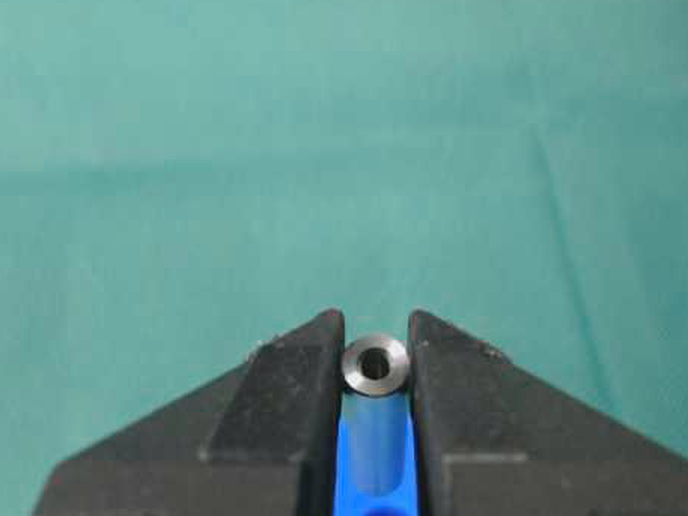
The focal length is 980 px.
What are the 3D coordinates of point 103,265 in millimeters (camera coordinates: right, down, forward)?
(-75, 2, 309)

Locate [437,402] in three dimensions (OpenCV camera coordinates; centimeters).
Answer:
(1.1, 1.7, 11.5)

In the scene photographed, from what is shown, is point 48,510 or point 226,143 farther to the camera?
point 226,143

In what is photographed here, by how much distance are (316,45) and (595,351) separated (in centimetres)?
15.2

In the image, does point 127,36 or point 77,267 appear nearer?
point 77,267

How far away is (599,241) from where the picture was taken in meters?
0.311

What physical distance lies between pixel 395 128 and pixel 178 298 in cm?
9.6

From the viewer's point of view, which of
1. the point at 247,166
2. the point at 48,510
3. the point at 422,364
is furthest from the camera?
the point at 247,166

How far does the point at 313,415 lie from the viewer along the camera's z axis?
112mm

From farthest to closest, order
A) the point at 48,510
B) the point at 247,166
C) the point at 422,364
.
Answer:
the point at 247,166 → the point at 422,364 → the point at 48,510

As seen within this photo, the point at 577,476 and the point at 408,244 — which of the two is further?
the point at 408,244

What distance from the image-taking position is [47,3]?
374mm

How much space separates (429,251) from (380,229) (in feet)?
0.059

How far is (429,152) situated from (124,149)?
10.3cm

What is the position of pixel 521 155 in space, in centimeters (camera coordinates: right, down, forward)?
(6.0, -3.5, 33.0)

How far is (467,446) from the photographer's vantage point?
99 millimetres

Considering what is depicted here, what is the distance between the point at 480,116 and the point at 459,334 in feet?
0.701

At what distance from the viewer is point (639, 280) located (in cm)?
30.2

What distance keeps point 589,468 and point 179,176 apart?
0.253 metres

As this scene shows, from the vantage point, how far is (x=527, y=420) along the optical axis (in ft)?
0.344

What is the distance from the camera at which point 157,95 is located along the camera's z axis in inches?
13.71

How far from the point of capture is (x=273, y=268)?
308mm

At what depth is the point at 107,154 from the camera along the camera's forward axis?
33.4 centimetres
